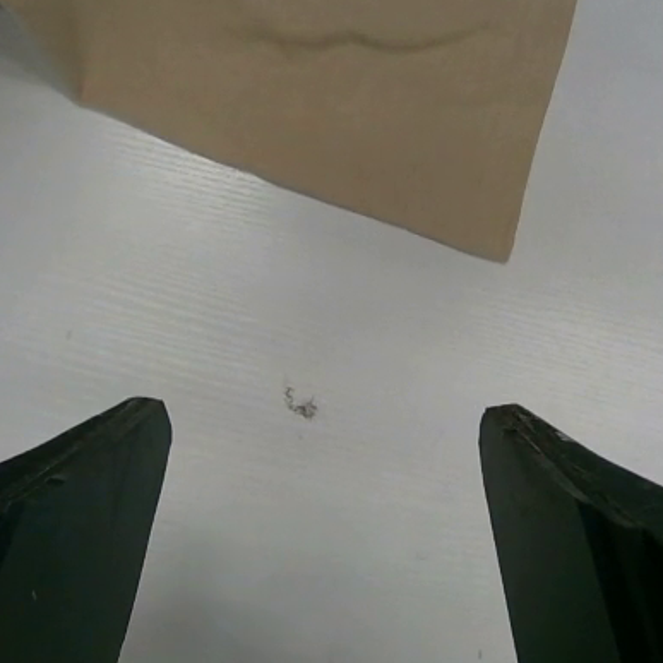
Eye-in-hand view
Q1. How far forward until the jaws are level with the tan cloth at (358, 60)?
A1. 210 mm

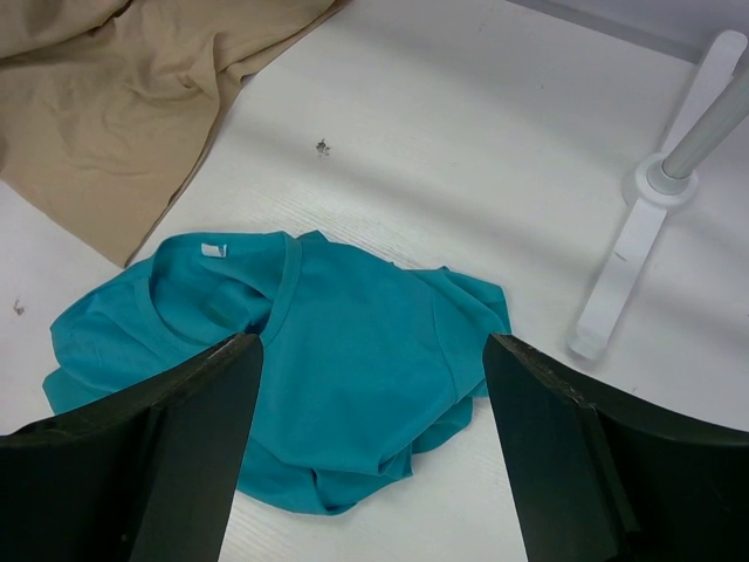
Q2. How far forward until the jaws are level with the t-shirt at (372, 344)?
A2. 122 mm

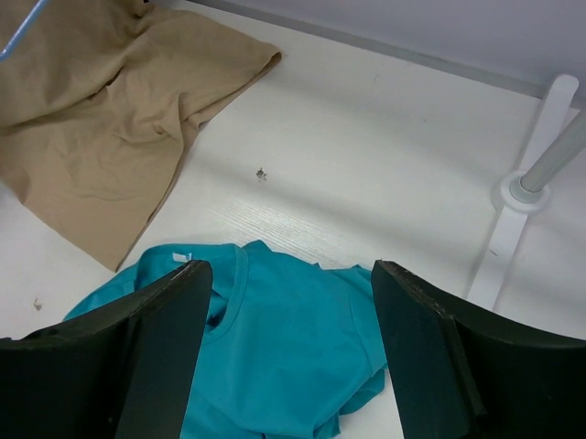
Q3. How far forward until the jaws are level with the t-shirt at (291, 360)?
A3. 50 mm

